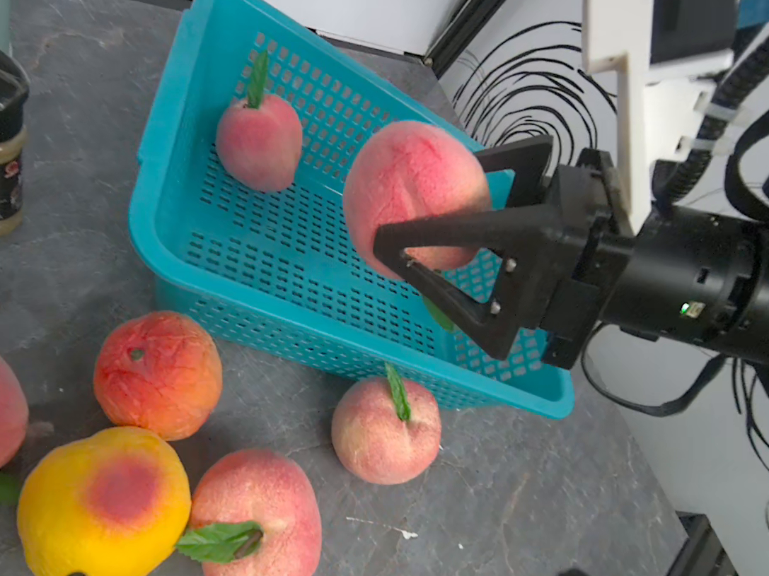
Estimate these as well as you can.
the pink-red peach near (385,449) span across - 0.077 m
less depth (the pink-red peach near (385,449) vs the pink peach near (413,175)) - the pink peach
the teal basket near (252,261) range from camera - 0.400 m
